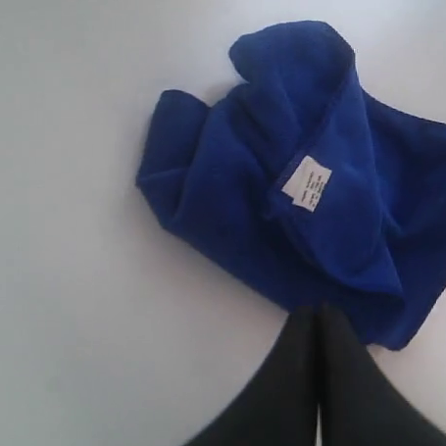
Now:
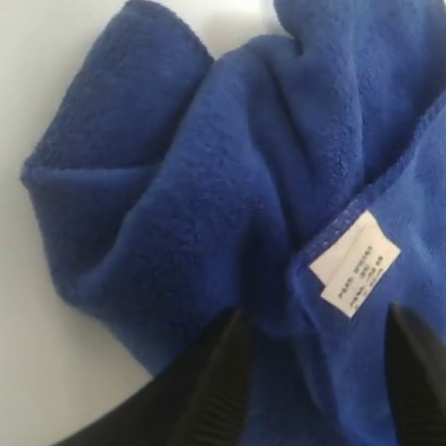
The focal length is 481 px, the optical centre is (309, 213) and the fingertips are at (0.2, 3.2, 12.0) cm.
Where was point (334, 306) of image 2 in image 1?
[302, 207]
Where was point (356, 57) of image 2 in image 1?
[283, 80]
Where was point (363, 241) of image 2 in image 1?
[308, 170]
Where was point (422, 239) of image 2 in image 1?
[349, 164]
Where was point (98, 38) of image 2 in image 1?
[153, 115]
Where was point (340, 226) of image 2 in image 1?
[293, 166]
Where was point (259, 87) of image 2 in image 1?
[234, 112]
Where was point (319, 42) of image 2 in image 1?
[257, 80]
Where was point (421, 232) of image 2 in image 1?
[348, 161]
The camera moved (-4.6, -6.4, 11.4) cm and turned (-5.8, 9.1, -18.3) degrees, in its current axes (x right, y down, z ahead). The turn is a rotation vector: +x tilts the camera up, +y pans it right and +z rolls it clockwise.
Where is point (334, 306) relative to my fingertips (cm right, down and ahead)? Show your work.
Match in image 1: (302, 207)
Lens distortion: small
Without the rotation = (302, 207) rotated by (5.8, -9.1, 18.3) degrees = (236, 144)
Disparity in y = 144 - 306 = -162 px
Pixels from centre = 144 - 213 = -69 px
Depth = (focal length * move down - pixels from centre * move ahead) / disparity = (481 * (-6.4) - (-69) * 11.4) / (-162) = (-3078.4 - (-786.6)) / (-162) = -2291.8 / (-162) = 14.1 cm
Right of the camera = (x - centre x) * depth / focal length = (334 - 309) * 14.1 / 481 = 0.7 cm
Down from the camera = (y - centre y) * depth / focal length = (306 - 213) * 14.1 / 481 = 2.7 cm
From the fingertips = (right, down, depth) - fingertips = (0.7, 2.7, 14.1) - (0.2, 3.2, 12.0) = (0.5, -0.5, 2.1) cm
If I closed now, would that point be between the fingertips? no
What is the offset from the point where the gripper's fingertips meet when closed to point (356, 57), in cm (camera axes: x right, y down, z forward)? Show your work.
Match in image 1: (283, 80)
Lens distortion: small
Without the rotation = (283, 80) rotated by (5.8, -9.1, 18.3) degrees = (258, 10)
Disparity in x = 258 - 356 = -98 px
Pixels from centre = 258 - 309 = -51 px
Depth = (focal length * move right - pixels from centre * move ahead) / disparity = (481 * (-4.6) - (-51) * 11.4) / (-98) = (-2212.6 - (-581.4)) / (-98) = -1631.2 / (-98) = 16.6 cm
Right of the camera = (x - centre x) * depth / focal length = (356 - 309) * 16.6 / 481 = 1.6 cm
Down from the camera = (y - centre y) * depth / focal length = (57 - 213) * 16.6 / 481 = -5.4 cm
From the fingertips = (right, down, depth) - fingertips = (1.6, -5.4, 16.6) - (0.2, 3.2, 12.0) = (1.4, -8.6, 4.6) cm
If I closed now, would that point be between the fingertips? no
